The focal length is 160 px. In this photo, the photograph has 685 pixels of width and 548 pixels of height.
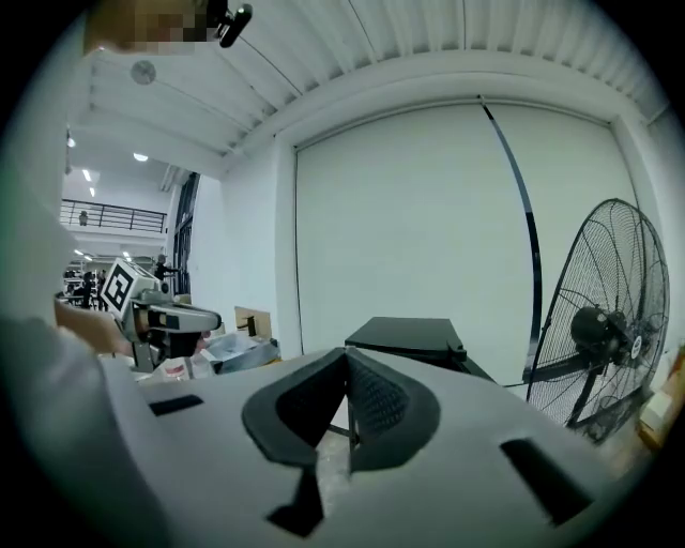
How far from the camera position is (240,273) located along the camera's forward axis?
1.451 metres

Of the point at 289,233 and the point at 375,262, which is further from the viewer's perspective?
the point at 289,233

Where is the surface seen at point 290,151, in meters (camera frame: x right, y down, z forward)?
(-0.550, -1.236, 1.388)

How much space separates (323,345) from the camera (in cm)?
127.3

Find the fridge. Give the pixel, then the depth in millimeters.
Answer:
[412, 337], 507 millimeters

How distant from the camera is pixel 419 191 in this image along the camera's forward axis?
0.968m

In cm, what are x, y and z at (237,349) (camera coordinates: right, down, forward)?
(-96.8, 70.5, 121.9)

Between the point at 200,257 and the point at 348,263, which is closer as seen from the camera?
the point at 348,263

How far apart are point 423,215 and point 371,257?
0.444 meters

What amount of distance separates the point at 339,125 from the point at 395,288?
5.046 feet

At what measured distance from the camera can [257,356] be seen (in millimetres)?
982

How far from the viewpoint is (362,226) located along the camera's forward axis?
1140 millimetres

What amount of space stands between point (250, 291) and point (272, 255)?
44.4cm

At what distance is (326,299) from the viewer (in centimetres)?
126.2

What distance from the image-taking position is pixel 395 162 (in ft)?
3.378

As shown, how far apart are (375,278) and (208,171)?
2.484 m

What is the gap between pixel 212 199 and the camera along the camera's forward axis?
6.173ft

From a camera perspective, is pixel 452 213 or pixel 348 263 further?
pixel 348 263
